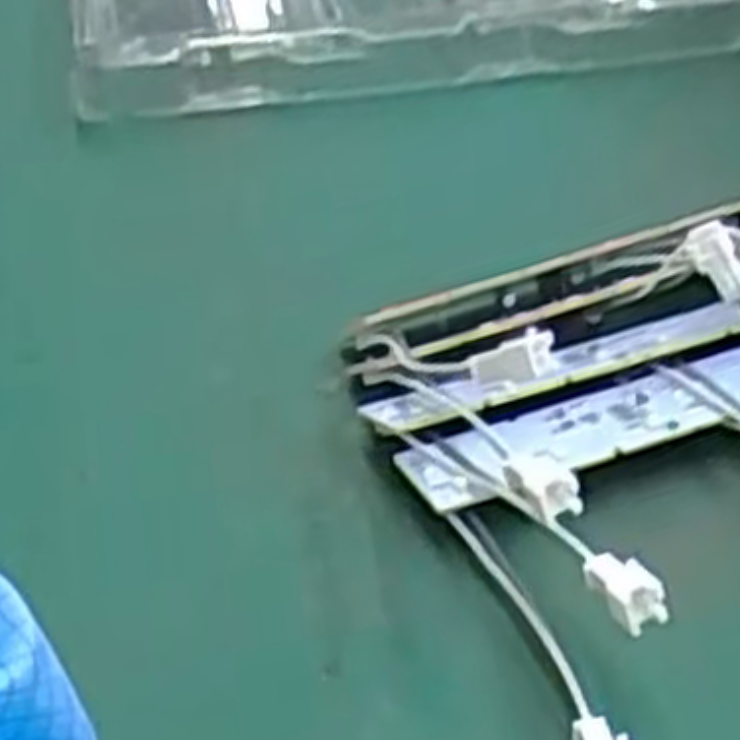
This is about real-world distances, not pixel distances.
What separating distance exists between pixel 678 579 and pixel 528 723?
0.051 m

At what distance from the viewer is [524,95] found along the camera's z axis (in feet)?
1.710

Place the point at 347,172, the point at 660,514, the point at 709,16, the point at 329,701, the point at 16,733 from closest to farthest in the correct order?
the point at 16,733
the point at 329,701
the point at 660,514
the point at 347,172
the point at 709,16

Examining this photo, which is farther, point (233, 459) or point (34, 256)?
point (34, 256)

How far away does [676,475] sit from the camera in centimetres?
35.0

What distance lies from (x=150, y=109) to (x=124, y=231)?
2.68 inches

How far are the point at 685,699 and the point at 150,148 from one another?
0.274 m

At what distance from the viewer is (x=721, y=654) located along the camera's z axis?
1.011 feet

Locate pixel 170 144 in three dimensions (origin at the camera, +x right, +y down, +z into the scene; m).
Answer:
(-0.064, -0.072, 0.498)

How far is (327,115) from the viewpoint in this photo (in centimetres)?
51.0

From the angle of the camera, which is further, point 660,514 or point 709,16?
point 709,16

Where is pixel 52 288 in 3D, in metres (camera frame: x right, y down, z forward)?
(-0.090, -0.023, 0.439)

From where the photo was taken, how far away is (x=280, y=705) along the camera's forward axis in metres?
0.301

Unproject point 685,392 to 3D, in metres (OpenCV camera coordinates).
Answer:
(0.074, 0.005, 0.362)

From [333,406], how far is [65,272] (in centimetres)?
10.8

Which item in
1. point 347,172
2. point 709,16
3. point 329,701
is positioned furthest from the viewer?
point 709,16

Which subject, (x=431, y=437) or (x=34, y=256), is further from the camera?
(x=34, y=256)

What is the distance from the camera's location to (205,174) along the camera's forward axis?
480 mm

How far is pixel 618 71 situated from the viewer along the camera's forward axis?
1.730 ft

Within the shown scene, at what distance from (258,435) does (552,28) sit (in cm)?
22.6

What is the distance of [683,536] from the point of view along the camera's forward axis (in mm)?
335

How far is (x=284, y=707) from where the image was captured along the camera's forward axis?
0.300 m

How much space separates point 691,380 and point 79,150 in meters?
0.226
